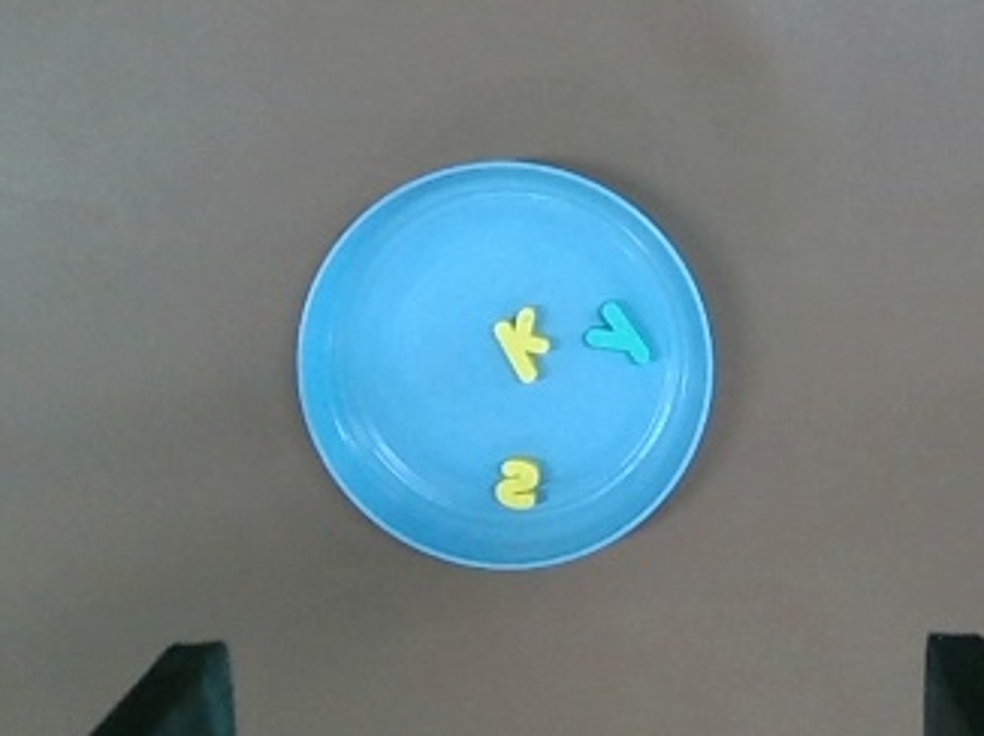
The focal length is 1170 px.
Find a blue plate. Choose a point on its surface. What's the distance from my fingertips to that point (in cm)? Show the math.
Where the fingertips would meet: at (585, 660), depth ≈ 16.4 cm
Blue plate: at (490, 469), depth ≈ 58.1 cm
Ahead = object depth - fingertip depth = 58.1 - 16.4 = 41.7 cm
Right of the fingertips ≈ -7.3 cm
Down from the fingertips ≈ 6.2 cm
Straight-line distance = sqrt(ahead^2 + right^2 + down^2) = sqrt(41.7^2 + (-7.3)^2 + 6.2^2) = 42.8 cm
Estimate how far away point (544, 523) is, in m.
0.576
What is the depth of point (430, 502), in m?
0.577
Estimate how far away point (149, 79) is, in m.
0.567
